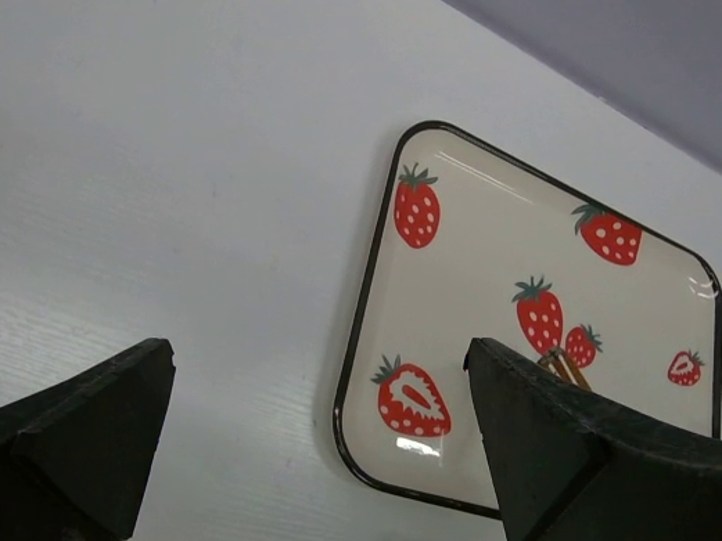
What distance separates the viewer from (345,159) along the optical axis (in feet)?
1.252

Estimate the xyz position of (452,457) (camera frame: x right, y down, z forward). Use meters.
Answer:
(0.062, 0.126, 0.364)

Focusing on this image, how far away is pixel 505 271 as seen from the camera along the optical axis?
41.8 centimetres

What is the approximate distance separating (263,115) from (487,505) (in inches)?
12.00

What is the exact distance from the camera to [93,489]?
99 mm

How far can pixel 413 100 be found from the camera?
419mm

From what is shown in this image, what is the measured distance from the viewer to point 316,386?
13.23 inches

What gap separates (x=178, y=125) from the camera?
335mm

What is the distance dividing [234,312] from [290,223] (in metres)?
0.069

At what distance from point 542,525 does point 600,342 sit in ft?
1.264

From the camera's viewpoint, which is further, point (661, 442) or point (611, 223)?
point (611, 223)

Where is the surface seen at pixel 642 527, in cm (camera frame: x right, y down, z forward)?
(3.4, 3.2, 6.6)

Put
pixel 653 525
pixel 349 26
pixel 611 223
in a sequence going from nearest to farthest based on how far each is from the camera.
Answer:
1. pixel 653 525
2. pixel 349 26
3. pixel 611 223

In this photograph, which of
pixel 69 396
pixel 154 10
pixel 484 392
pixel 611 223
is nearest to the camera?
pixel 69 396

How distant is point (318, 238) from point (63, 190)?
153 mm

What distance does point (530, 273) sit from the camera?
16.87 inches

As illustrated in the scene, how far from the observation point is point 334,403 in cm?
32.3

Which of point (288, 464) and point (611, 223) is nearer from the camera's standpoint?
point (288, 464)

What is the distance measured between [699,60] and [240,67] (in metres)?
0.382

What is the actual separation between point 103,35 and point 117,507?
0.310 metres

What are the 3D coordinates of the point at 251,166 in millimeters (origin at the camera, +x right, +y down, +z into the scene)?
(-71, -67, 350)

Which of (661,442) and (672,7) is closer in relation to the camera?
(661,442)

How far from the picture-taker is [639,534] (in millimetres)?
67
